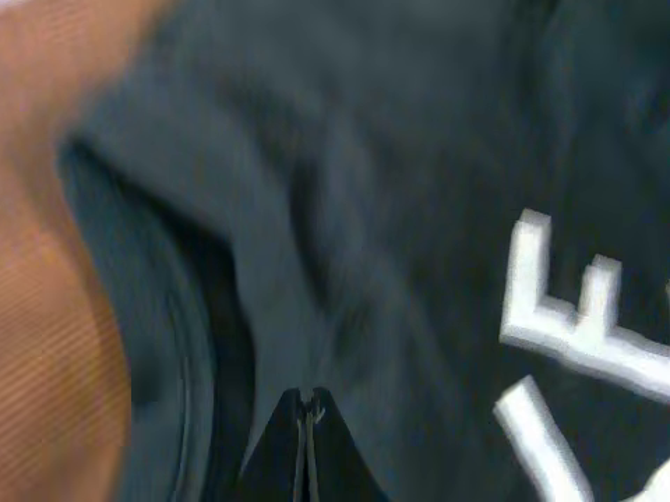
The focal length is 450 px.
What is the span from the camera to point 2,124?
0.138m

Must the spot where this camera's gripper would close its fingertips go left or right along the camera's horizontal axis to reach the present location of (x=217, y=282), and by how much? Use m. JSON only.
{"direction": "left", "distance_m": 0.031}

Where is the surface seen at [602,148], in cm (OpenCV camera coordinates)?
(11.4, -4.4, 19.9)

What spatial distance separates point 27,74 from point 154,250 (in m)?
0.075

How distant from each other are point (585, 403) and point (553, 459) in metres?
0.024

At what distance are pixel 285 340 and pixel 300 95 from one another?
92 mm

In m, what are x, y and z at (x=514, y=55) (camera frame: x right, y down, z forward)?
(0.078, -0.086, 0.201)

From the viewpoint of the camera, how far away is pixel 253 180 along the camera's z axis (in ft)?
0.511

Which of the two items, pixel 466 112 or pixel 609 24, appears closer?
pixel 466 112

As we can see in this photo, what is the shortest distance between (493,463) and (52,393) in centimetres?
13.5

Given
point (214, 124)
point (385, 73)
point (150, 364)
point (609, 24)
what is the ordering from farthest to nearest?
1. point (609, 24)
2. point (385, 73)
3. point (214, 124)
4. point (150, 364)

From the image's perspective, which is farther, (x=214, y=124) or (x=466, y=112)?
(x=466, y=112)

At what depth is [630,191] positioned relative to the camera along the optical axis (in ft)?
0.641

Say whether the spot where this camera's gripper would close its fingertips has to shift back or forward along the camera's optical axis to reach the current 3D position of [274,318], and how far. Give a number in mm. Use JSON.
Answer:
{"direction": "forward", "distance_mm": 48}

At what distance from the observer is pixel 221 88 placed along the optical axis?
0.163 meters

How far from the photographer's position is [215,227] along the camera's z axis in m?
0.146

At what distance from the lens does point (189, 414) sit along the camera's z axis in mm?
128

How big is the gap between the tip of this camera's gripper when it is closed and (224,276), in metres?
0.061

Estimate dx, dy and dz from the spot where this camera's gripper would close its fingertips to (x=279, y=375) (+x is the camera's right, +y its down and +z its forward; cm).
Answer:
(-1.1, 0.4, 4.3)

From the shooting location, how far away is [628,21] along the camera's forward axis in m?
0.224

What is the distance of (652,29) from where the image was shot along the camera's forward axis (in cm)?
22.5

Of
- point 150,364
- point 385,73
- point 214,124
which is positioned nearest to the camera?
point 150,364

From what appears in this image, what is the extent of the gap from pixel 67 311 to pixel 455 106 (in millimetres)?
159

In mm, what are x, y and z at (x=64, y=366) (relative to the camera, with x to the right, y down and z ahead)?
(-77, 33, 124)

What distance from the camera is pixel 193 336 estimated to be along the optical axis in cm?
13.4

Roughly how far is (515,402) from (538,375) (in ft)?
0.043

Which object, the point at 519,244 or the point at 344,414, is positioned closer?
the point at 344,414
